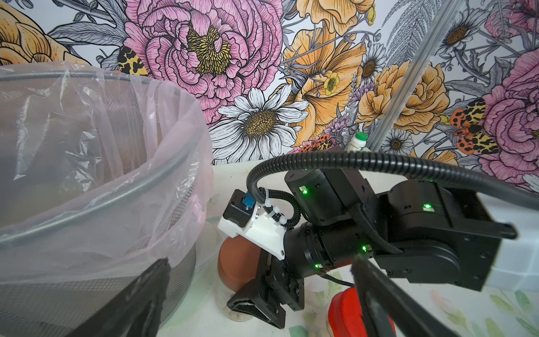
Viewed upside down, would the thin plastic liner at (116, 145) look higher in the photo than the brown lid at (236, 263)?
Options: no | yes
no
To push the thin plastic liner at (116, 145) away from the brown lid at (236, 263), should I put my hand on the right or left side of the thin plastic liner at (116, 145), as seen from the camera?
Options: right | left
right
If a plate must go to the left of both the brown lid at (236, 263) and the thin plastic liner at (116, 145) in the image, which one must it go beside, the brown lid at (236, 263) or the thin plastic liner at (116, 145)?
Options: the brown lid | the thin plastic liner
the thin plastic liner
